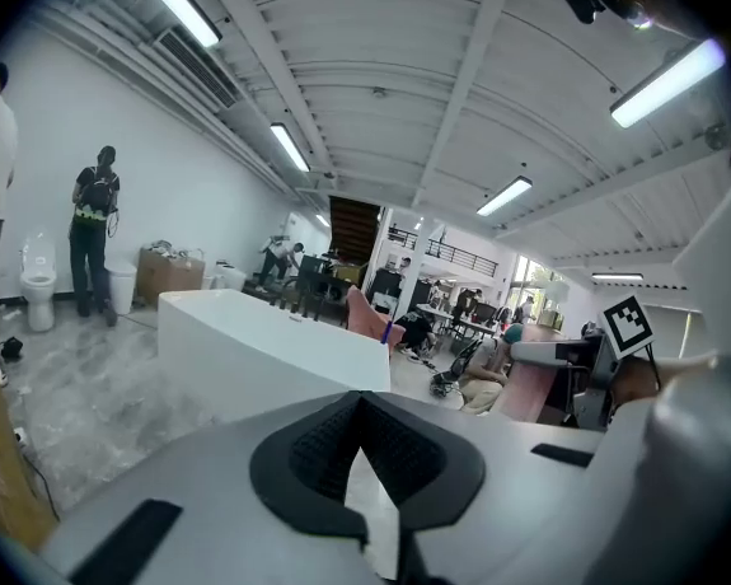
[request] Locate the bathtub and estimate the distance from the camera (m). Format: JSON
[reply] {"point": [257, 344], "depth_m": 0.80}
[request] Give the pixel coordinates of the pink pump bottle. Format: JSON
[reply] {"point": null}
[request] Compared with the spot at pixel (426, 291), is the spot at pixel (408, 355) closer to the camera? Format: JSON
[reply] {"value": true}
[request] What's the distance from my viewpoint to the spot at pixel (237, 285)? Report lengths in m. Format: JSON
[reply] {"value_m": 3.13}
